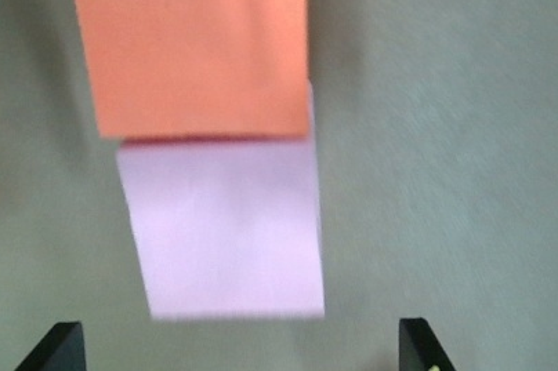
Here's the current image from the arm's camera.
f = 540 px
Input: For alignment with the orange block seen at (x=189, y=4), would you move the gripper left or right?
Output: Left
